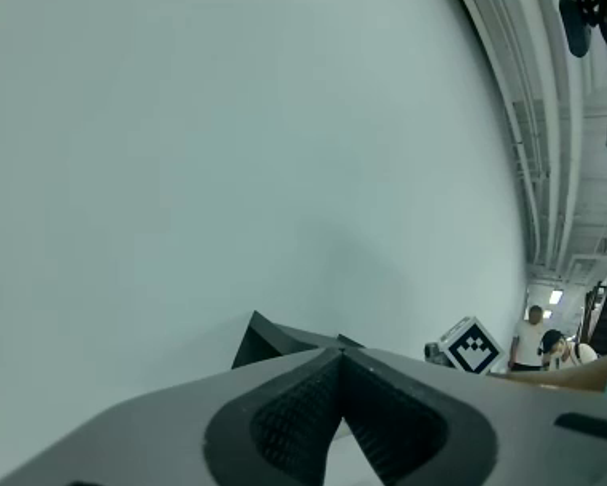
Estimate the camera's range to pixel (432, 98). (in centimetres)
The depth is 54.5 centimetres.
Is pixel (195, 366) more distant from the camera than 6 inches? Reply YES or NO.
YES
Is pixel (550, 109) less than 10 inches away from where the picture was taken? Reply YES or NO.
NO
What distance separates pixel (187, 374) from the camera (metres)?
Its depth is about 0.258 metres.
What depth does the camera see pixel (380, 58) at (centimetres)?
Close to 40.4 centimetres.
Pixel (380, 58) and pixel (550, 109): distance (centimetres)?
Estimated: 146.0 centimetres.
